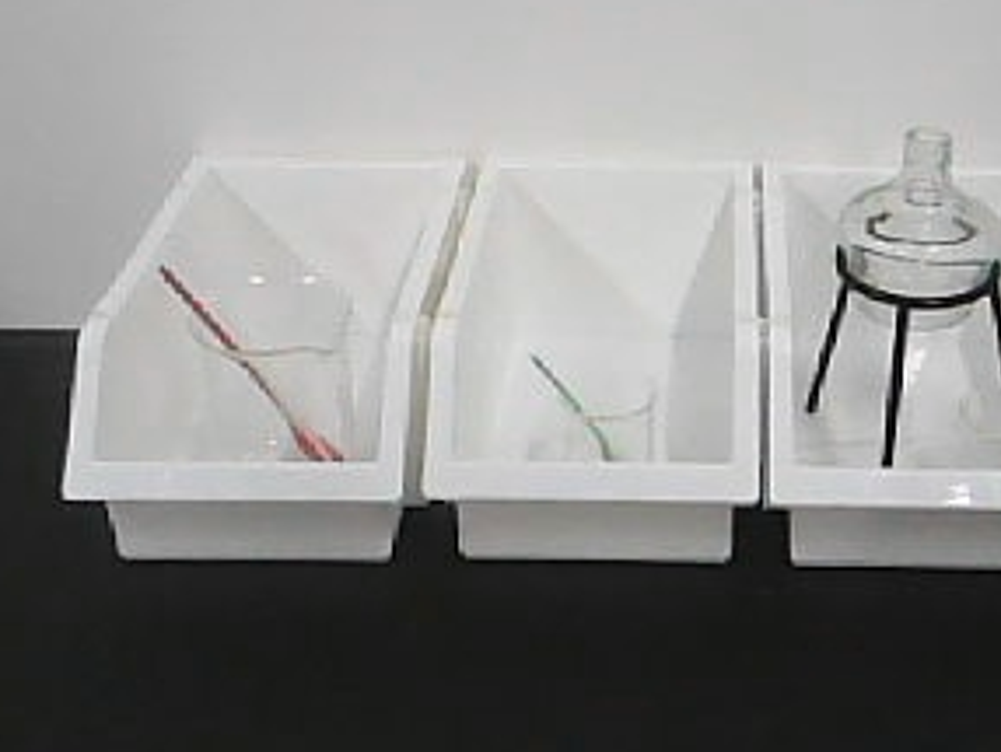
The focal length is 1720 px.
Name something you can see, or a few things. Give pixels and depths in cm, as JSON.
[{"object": "small beaker in middle bin", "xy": [586, 428], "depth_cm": 90.0}, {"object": "red stirring rod", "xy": [285, 414], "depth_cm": 89.8}, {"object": "round glass flask", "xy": [922, 236], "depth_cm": 82.6}, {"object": "glass beaker in left bin", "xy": [295, 330], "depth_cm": 98.2}, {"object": "black tripod stand", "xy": [904, 302], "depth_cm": 83.2}]
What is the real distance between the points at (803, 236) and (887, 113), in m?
0.084
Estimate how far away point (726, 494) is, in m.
0.788
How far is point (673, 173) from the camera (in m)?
0.966
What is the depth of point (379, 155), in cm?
96.6
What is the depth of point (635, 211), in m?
0.970
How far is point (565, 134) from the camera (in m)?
0.965
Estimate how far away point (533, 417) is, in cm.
93.5
